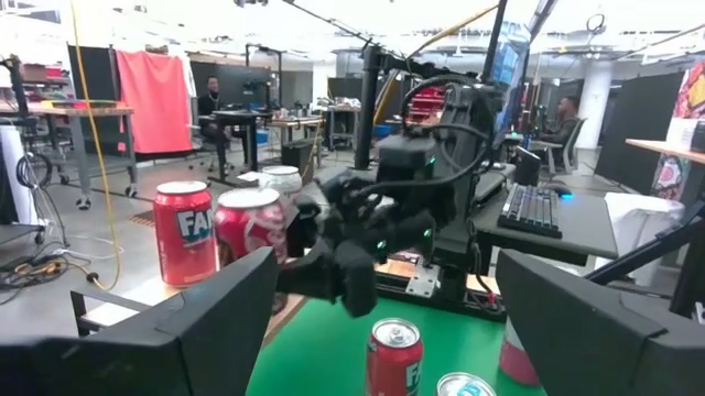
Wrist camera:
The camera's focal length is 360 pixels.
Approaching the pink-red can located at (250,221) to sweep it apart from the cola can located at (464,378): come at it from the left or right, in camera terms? Right
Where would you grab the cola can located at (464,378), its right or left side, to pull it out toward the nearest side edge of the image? Right
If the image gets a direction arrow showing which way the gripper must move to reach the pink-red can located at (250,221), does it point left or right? Left
